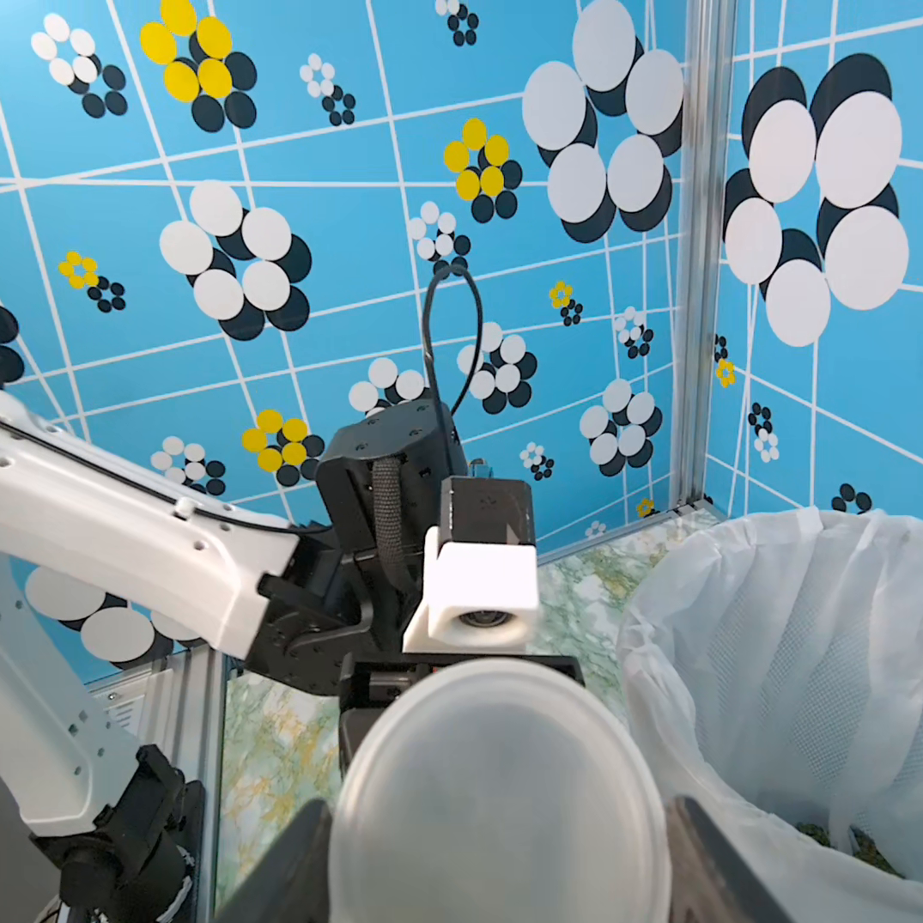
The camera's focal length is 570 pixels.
The left/right displacement of the white bag seen at column 876, row 713 relative to the tool tip is 27.1cm to the right.
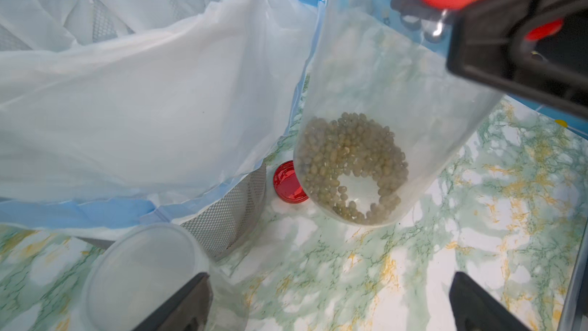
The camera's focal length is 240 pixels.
The left/right displacement of the loose red lid seen at column 288, row 183 relative to the tool tip is 5.6cm to the left.
